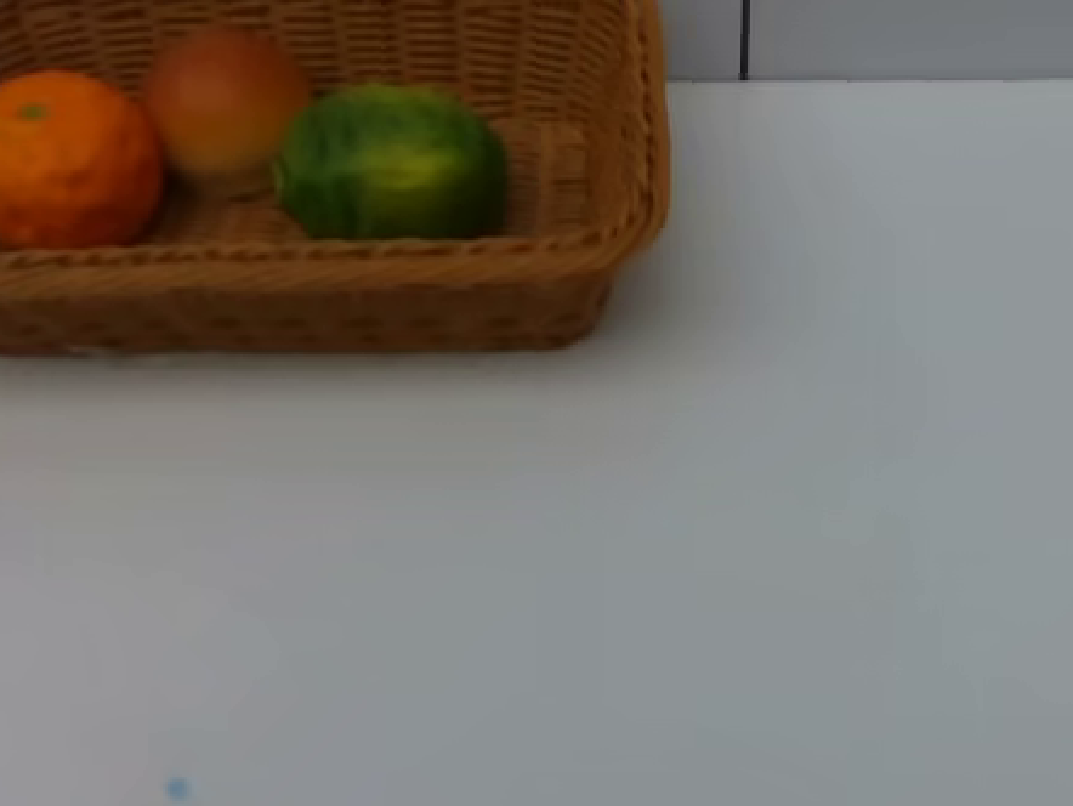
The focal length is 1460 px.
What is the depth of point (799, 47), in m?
0.667
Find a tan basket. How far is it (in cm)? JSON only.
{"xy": [549, 44], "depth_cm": 63.2}
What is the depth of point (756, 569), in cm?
47.9
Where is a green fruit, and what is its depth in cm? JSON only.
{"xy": [382, 161], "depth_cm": 52.6}
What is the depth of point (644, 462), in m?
0.513
